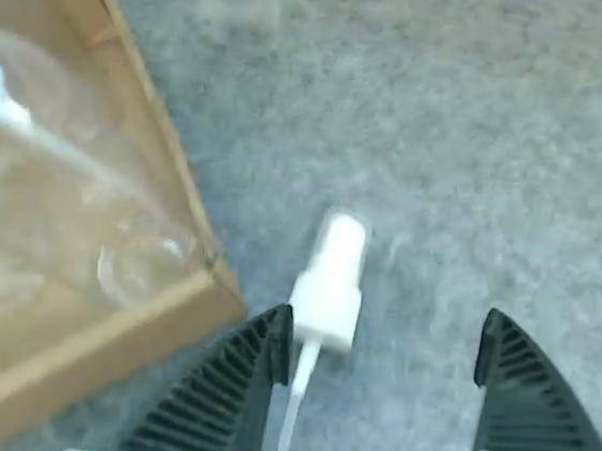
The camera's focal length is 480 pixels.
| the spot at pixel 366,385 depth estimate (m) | 0.154 |
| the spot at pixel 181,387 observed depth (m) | 0.096 |
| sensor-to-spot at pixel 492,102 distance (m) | 0.189 |
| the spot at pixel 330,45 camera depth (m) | 0.213 |
